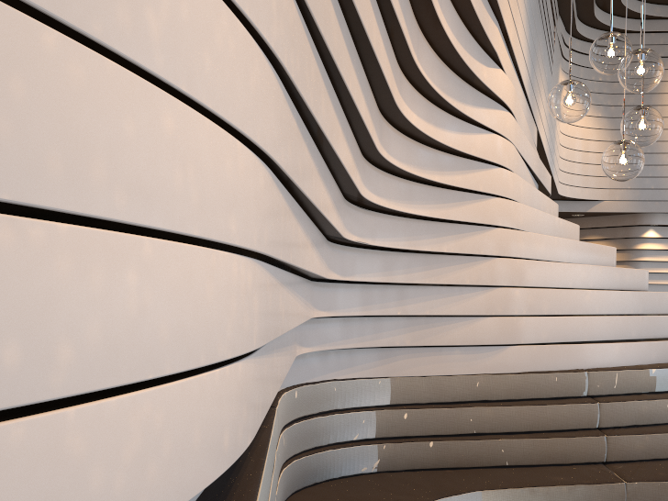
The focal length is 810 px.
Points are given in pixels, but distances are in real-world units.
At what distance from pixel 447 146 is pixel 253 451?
97.3 inches

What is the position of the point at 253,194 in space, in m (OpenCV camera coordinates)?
(-0.14, -0.10, 1.41)

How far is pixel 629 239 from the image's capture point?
508 inches

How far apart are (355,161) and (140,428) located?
91.9 inches

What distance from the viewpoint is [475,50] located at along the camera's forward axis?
4.28 meters

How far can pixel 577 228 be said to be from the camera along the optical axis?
660 centimetres

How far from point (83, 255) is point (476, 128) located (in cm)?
402

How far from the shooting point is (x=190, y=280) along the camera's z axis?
1.08 m

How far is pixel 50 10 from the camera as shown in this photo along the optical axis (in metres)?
0.77

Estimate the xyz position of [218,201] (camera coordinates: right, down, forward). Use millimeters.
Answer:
(-169, -71, 1193)

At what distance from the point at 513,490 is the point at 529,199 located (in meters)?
2.17

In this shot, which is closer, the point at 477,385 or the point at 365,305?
the point at 365,305

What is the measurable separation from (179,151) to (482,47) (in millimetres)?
3668

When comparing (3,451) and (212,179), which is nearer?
(3,451)

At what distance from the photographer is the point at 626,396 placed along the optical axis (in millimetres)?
5278

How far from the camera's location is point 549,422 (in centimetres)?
487

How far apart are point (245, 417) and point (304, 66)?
81 centimetres

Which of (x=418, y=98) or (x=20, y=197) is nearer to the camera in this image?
(x=20, y=197)

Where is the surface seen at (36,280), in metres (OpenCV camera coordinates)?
(-0.27, 0.03, 0.74)

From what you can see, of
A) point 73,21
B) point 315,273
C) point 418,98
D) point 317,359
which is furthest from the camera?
point 317,359

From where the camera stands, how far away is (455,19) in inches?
151

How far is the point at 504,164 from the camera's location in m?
4.95

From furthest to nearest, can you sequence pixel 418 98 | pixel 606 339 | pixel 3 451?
1. pixel 606 339
2. pixel 418 98
3. pixel 3 451
